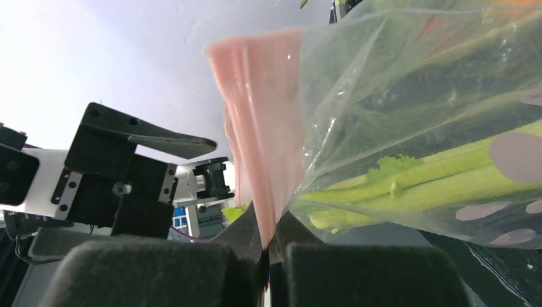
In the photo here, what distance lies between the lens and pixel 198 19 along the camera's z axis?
61.1cm

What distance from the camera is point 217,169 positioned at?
0.579 metres

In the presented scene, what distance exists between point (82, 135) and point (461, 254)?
0.504m

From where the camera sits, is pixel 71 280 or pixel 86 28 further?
pixel 86 28

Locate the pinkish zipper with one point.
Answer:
(263, 160)

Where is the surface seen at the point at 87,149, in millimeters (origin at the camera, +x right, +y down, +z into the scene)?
(-160, -6, 239)

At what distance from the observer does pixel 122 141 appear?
0.254 m

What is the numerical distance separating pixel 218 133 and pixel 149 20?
35.6cm

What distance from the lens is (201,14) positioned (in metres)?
0.607

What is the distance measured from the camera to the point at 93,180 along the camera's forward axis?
24.6 centimetres

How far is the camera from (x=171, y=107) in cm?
75.2

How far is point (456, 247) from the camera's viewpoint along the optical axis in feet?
1.353

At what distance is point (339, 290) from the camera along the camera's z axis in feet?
0.101

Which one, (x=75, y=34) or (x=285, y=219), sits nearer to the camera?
(x=285, y=219)

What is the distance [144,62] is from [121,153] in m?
0.482

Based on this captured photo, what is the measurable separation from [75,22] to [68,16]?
14 mm

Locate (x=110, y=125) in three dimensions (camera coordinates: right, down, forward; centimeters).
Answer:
(-14.1, -2.7, 24.1)

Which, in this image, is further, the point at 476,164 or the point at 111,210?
the point at 111,210
